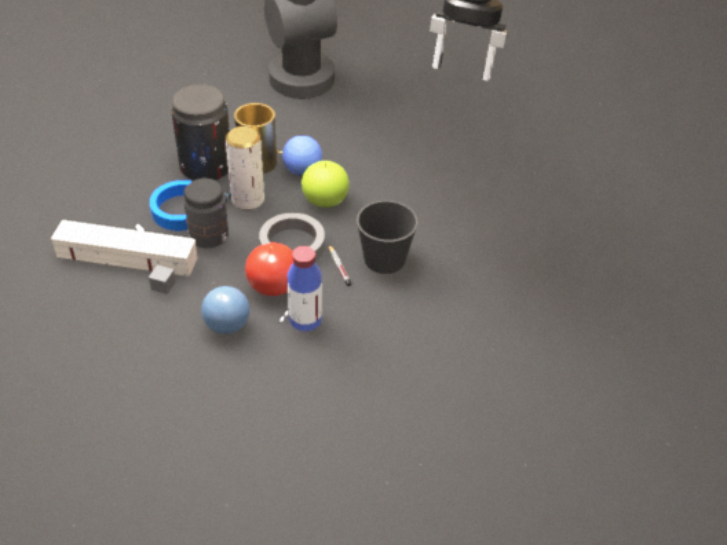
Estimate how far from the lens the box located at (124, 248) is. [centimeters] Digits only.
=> 133
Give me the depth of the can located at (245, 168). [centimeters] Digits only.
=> 139
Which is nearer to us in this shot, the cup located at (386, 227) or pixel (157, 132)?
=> cup located at (386, 227)
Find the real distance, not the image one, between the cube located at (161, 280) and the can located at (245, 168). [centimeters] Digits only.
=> 22
